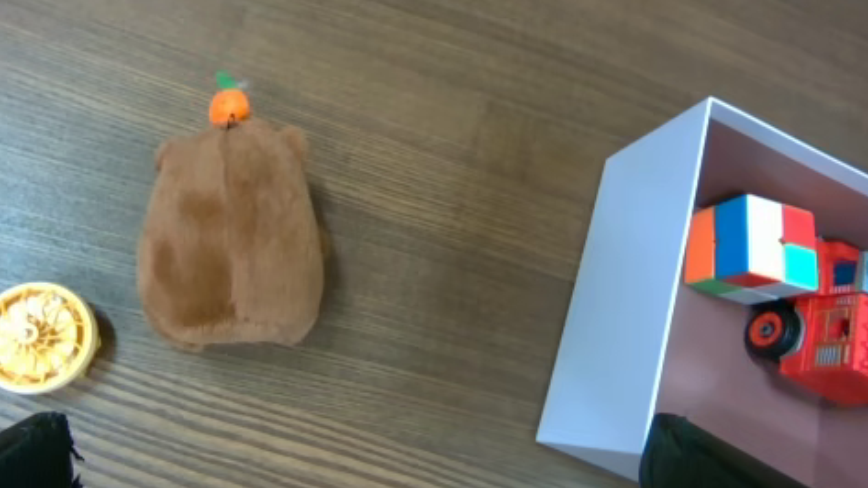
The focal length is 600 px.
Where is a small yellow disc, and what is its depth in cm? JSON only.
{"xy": [35, 340], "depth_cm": 27.0}
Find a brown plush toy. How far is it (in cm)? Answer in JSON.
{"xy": [232, 250], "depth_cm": 24.9}
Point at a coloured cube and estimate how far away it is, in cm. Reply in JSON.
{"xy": [753, 233], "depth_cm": 33.9}
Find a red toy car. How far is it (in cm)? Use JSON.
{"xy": [839, 334], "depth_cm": 32.6}
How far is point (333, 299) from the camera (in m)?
0.330
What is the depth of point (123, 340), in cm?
30.1
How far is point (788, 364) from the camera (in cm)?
35.0
